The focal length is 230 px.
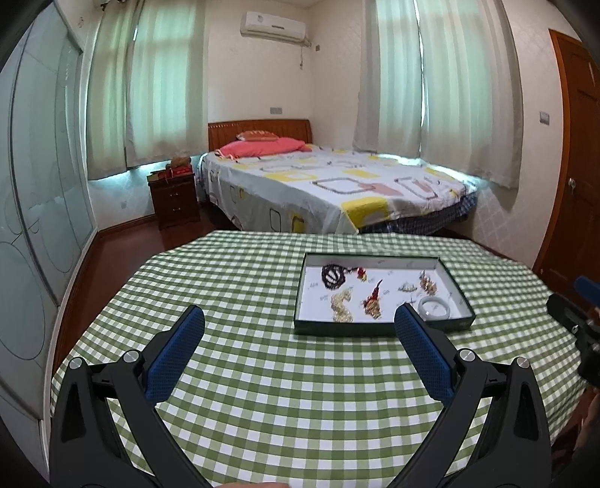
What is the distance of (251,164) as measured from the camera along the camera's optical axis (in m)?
1.599

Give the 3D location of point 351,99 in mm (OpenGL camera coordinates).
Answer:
(568, 1591, -2188)

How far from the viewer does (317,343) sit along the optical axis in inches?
13.39

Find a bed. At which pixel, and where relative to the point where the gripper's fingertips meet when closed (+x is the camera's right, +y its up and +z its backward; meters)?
(330,187), offset (0.118, 0.251, -0.771)

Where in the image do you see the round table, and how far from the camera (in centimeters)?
(262,375), 28.5 centimeters

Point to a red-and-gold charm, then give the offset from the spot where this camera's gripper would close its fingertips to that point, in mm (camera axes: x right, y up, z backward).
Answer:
[373,298], offset (140, -74, -292)

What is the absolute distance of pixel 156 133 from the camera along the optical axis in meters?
1.823

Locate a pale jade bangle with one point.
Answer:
[435,308]

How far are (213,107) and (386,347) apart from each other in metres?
2.704

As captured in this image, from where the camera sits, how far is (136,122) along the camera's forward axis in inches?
62.58

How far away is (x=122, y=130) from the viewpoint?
153.1 cm

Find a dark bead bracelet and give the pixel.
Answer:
[333,276]

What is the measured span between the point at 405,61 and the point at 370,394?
2284mm

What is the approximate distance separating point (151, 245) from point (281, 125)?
2.044 m

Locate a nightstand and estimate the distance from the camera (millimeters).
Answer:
[174, 197], 1926 millimeters

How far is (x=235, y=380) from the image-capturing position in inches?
10.78

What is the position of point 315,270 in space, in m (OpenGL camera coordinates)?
(0.033, -0.064, -0.516)

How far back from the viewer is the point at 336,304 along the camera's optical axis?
0.404 meters

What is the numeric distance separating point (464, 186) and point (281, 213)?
134.7 centimetres

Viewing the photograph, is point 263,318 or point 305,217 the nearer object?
point 263,318

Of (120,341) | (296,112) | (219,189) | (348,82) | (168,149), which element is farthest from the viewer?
(296,112)

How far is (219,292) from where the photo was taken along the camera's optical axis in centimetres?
45.2

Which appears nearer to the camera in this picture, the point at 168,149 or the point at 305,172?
the point at 305,172
